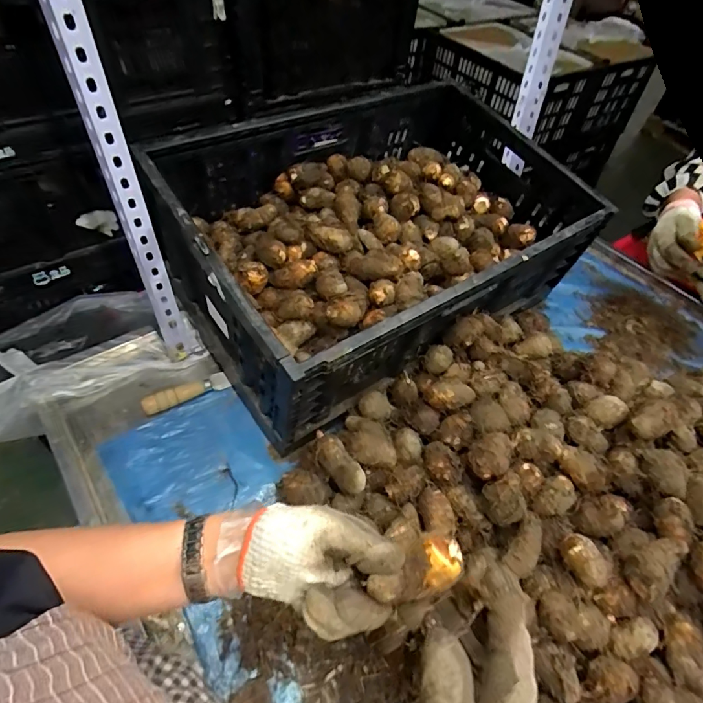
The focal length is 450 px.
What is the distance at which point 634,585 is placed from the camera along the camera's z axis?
0.457m

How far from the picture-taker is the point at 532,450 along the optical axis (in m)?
0.538

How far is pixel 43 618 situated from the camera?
244 mm

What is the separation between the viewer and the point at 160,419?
64.3 cm

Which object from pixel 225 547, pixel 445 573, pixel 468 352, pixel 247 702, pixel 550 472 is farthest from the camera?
pixel 468 352

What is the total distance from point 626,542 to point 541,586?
10.9 cm

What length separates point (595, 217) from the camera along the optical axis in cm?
66.1

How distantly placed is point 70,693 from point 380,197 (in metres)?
0.682

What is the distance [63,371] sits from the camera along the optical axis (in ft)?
2.167

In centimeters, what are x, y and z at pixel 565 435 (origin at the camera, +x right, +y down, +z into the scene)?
(27.1, 10.6, 56.9)

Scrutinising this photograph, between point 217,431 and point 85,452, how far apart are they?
173mm

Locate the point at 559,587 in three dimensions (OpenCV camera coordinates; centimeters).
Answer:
(22.1, 25.1, 47.8)

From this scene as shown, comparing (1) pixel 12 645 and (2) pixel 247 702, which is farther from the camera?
(2) pixel 247 702

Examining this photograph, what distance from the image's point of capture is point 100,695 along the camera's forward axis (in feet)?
0.761

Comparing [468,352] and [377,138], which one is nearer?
[468,352]

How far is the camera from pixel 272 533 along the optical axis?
32.6 centimetres

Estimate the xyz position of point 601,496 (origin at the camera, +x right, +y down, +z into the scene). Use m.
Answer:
(0.302, 0.175, 0.544)

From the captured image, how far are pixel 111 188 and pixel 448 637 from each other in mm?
525

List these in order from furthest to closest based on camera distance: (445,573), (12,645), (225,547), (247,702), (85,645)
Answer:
(247,702) → (225,547) → (445,573) → (85,645) → (12,645)

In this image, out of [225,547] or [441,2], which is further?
[441,2]

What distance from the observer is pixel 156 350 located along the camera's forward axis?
0.737 metres

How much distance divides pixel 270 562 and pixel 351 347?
22.2 cm

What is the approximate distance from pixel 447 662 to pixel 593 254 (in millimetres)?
940
